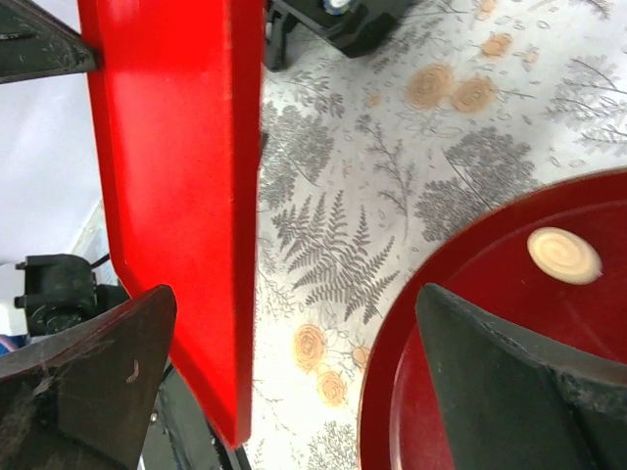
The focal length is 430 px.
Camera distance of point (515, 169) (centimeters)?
about 28.4 cm
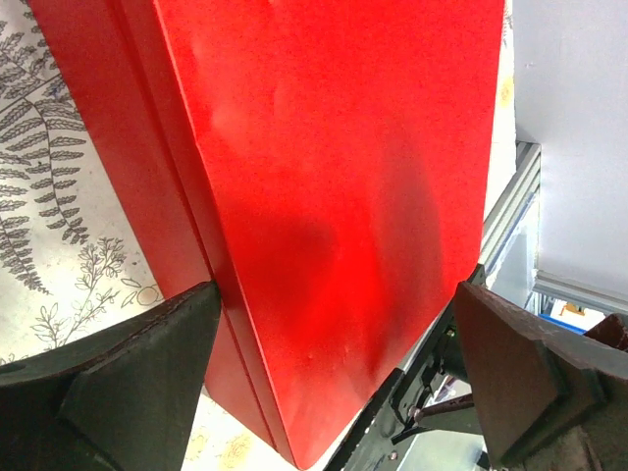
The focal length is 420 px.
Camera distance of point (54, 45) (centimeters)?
about 14.2 cm
